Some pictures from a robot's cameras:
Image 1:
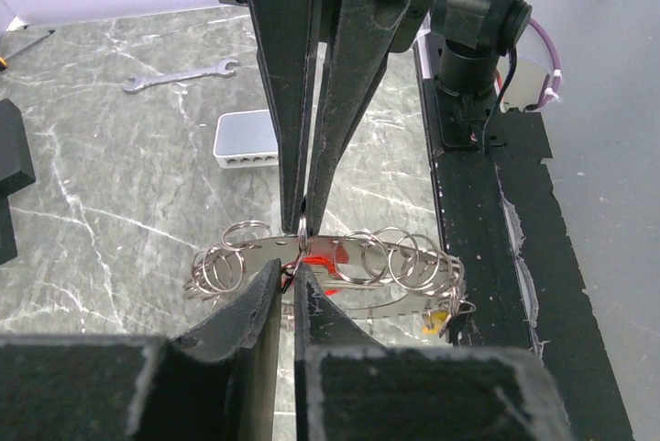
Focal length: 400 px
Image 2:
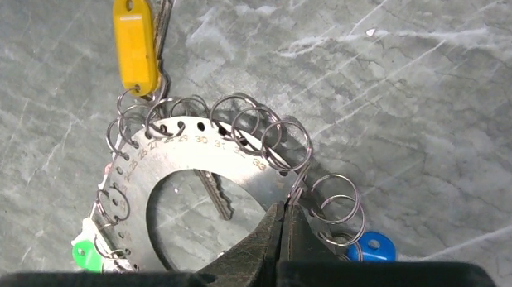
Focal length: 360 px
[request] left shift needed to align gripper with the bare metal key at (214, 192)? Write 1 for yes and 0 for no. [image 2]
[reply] 1
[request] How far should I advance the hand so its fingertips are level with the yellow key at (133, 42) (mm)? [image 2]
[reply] 75 millimetres
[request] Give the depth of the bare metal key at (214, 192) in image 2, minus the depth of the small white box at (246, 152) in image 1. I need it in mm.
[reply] -266 millimetres
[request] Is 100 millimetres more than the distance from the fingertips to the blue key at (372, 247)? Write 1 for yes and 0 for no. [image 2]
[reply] 1
